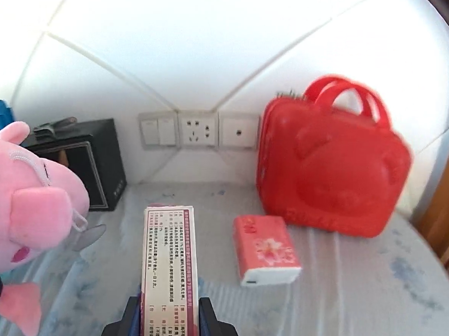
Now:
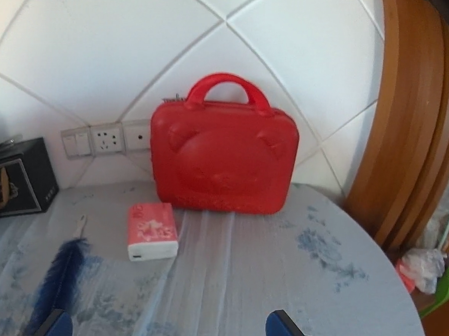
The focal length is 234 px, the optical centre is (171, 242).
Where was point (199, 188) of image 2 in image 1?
[315, 204]
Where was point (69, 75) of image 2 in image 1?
[157, 47]
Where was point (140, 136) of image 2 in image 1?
[239, 132]
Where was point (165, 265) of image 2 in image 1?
[282, 294]
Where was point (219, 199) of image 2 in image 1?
[330, 218]
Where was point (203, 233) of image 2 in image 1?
[313, 255]
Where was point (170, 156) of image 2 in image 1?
[293, 162]
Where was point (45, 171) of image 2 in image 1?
[115, 161]
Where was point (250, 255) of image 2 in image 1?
[358, 283]
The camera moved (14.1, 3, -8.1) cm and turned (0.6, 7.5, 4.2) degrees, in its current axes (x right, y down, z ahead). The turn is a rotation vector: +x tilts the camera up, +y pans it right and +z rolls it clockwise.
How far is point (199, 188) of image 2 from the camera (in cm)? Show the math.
Same point in image 1: (315, 204)
Lens distortion: too large to triangulate
Depth by eye ≈ 45.9 cm
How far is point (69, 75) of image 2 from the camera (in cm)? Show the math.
Same point in image 1: (157, 47)
Lens distortion: too large to triangulate
Depth by eye ≈ 40.4 cm
